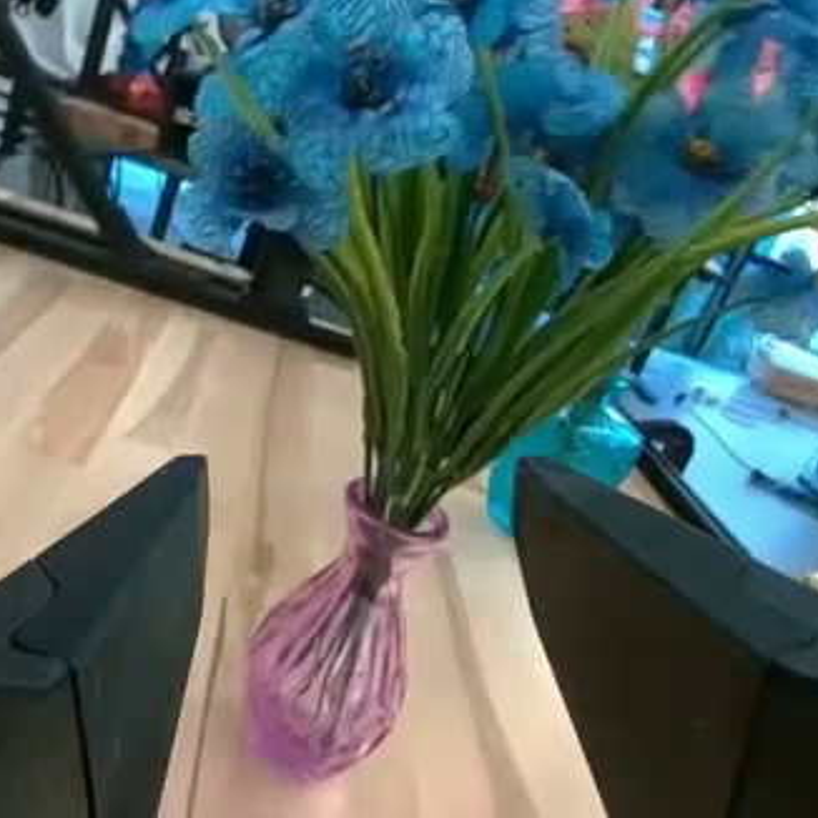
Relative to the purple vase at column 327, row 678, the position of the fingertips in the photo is higher.
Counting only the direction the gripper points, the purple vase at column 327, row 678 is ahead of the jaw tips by 0.126 meters.
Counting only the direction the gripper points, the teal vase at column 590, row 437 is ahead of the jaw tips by 0.368 meters.
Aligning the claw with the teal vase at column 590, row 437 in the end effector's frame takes 0.170 meters right and 0.172 meters down.
